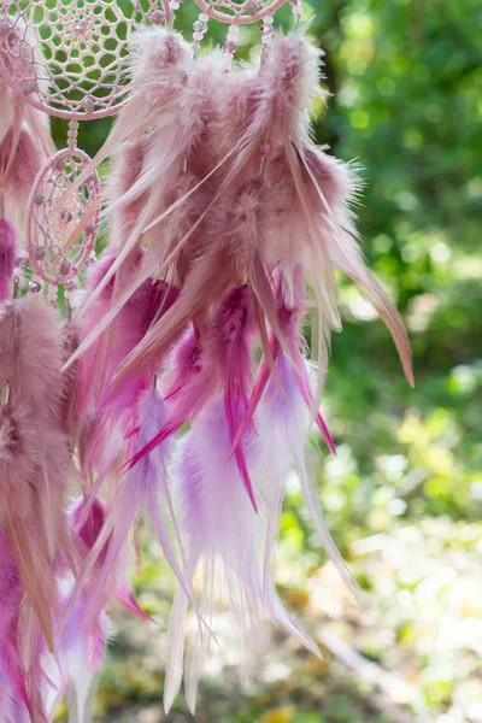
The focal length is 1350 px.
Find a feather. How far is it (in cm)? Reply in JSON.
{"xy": [218, 544], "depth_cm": 56.8}
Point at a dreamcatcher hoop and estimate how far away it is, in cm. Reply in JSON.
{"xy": [62, 218], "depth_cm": 61.2}
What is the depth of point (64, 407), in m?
0.58
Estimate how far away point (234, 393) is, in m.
0.56
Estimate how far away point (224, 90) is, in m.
0.54
